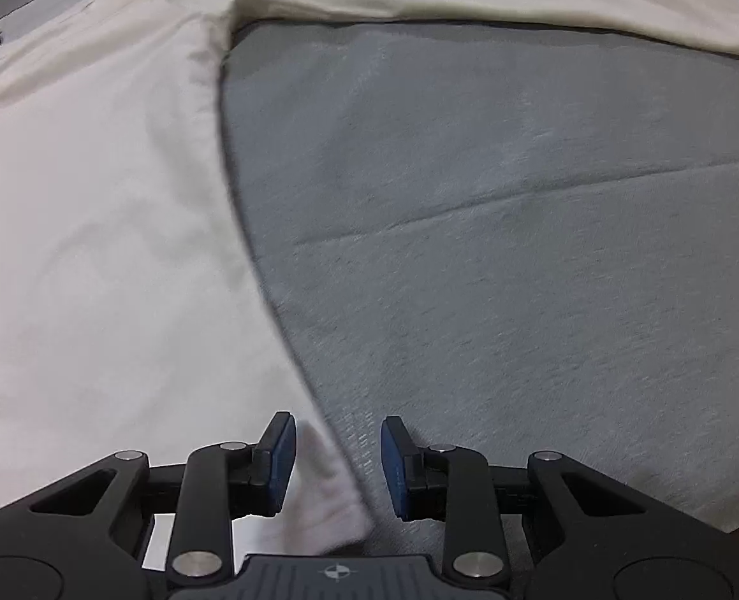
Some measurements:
Question: does pixel (51, 65) exceed 5.9 inches in distance from the camera
Answer in JSON.
Answer: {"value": true}

Question: distance pixel (624, 118) and pixel (664, 444)
[inches] A rough figure will do. Answer in JSON.
Answer: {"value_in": 7}

Question: Checking: how far is pixel (13, 491) from my camera right now (inches)? A rough figure will do. Answer in JSON.
Answer: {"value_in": 7}

Question: What's the camera depth reading for pixel (698, 449) (inches)? A rough figure will do. Answer in JSON.
Answer: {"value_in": 6}

Question: By how much does the camera's distance to pixel (624, 118) exceed its distance to pixel (664, 444) (inches)? A rough figure will do. Answer in JSON.
Answer: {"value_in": 3}

Question: Tell which is farther away: pixel (143, 127) or pixel (71, 432). Answer in JSON.
Answer: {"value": "pixel (143, 127)"}

